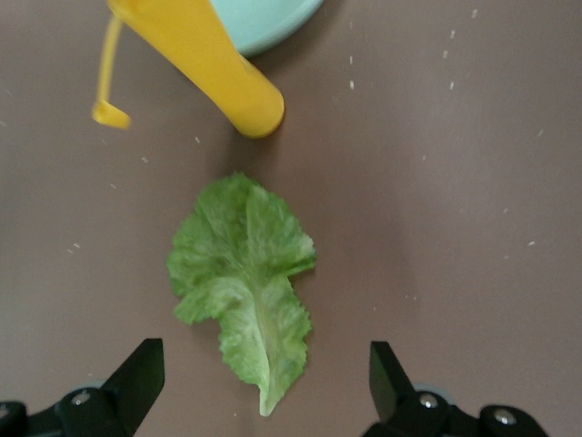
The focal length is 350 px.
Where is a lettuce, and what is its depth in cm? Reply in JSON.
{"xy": [245, 279], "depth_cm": 24.9}
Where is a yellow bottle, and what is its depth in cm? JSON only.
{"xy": [205, 59], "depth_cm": 20.2}
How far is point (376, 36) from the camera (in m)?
0.270
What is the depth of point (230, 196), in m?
0.269
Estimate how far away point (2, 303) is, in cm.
35.9
